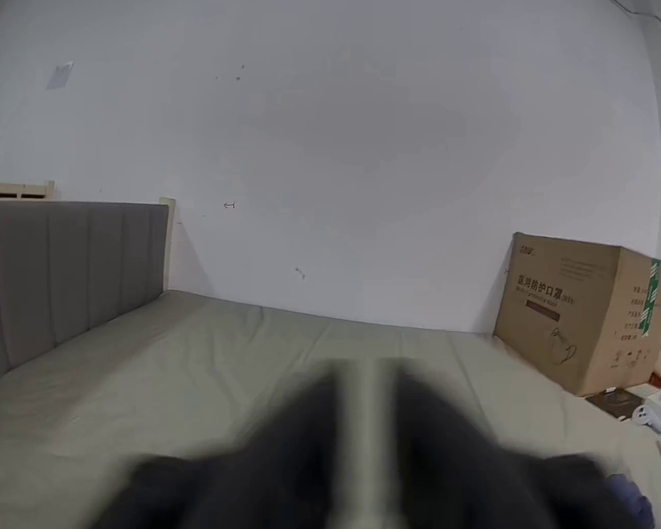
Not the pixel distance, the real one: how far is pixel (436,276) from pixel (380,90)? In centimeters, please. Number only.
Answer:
82.9
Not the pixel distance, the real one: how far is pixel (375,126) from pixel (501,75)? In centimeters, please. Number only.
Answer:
71.0
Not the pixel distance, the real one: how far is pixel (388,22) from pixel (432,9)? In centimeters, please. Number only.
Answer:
25.5
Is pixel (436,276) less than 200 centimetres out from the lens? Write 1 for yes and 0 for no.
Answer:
1
